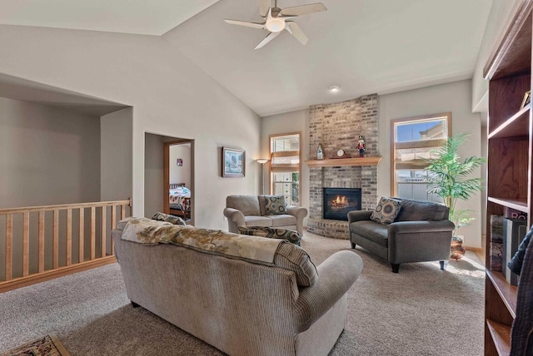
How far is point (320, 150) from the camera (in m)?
5.500
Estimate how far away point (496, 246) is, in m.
1.268
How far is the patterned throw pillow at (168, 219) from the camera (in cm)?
226.3
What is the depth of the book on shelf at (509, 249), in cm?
111.6
